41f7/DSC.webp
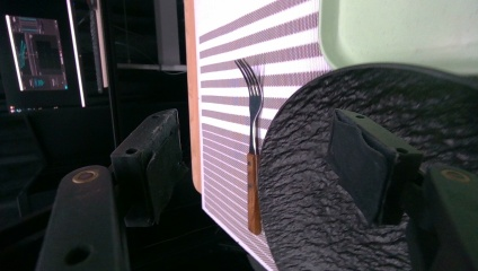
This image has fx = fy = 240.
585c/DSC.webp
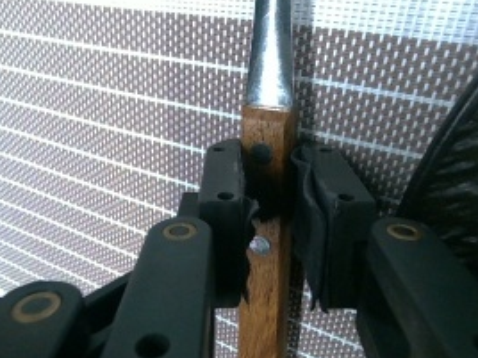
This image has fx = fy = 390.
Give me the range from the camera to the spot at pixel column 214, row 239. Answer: Depth: 79 mm.
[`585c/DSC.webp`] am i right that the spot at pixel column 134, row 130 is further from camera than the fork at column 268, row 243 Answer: Yes.
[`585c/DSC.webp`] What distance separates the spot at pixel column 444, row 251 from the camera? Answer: Maybe 68 mm.
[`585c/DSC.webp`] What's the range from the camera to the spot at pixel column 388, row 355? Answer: That's 69 mm.
